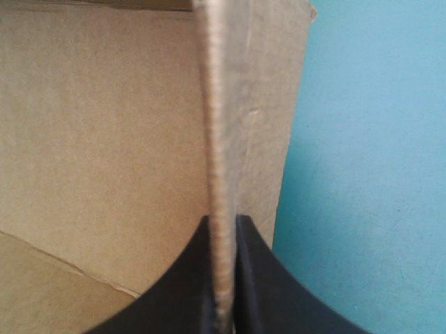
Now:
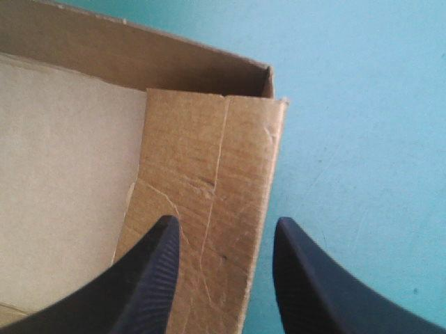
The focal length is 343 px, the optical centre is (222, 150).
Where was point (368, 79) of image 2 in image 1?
out of view
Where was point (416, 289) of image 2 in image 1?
out of view
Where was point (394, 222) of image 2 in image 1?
out of view
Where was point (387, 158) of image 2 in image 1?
out of view
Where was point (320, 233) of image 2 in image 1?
[405, 271]
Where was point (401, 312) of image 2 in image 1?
on the gripper
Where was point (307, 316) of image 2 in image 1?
on the gripper
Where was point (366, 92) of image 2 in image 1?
out of view
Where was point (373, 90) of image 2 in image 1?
out of view
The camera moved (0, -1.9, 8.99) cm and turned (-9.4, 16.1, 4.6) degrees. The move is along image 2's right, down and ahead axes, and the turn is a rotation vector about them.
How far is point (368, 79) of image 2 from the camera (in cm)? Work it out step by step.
Same point in image 1: out of view, so can't triangulate
Depth by eye ≈ 25.3 cm
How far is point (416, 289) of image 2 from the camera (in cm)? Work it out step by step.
Same point in image 1: out of view, so can't triangulate
Depth by eye ≈ 25.9 cm
